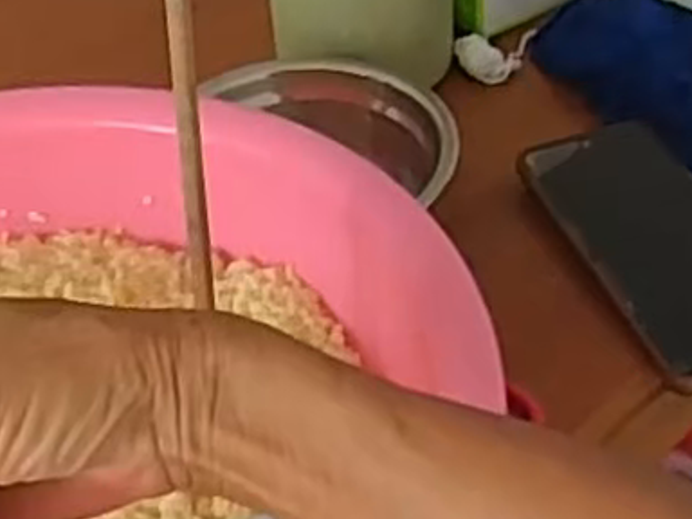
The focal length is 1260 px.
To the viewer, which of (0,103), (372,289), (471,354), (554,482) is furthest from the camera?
(0,103)

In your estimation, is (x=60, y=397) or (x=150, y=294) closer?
(x=60, y=397)

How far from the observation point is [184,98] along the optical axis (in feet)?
1.392

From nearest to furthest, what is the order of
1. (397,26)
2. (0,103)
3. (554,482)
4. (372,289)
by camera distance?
(554,482)
(372,289)
(0,103)
(397,26)

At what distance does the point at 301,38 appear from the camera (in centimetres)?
69.8

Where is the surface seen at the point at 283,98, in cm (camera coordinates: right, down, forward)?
(-3.1, -8.1, 63.5)

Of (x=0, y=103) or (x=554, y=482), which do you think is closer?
(x=554, y=482)

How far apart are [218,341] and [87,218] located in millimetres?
279

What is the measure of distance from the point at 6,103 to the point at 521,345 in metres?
0.258

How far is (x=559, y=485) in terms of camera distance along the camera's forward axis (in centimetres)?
28.8

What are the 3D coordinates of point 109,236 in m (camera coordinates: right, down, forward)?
(-0.105, -0.010, 0.572)

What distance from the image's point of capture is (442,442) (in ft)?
0.983

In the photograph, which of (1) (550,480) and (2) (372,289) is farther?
(2) (372,289)

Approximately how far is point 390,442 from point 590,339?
0.985 ft

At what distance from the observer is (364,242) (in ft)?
1.620

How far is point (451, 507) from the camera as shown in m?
0.294

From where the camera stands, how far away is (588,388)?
0.571 meters

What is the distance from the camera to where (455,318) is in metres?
0.449

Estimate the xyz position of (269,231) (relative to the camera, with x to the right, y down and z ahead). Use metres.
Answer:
(-0.033, -0.013, 0.558)

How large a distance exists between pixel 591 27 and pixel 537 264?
18.5cm

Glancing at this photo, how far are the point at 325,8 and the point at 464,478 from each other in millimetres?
431

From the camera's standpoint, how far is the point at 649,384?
0.561 m
